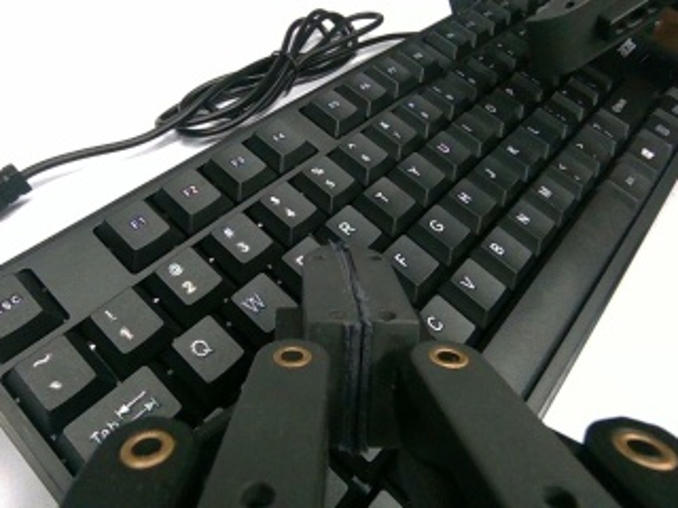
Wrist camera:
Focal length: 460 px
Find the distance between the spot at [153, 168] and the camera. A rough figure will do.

16 centimetres

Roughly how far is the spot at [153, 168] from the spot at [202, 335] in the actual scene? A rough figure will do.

8 centimetres

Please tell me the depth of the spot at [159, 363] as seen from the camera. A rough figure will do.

11 centimetres

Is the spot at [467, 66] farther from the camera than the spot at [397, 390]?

yes

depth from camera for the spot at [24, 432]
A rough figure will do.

9 centimetres

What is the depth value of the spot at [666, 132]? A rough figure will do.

22 centimetres

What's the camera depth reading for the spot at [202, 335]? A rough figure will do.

11 centimetres

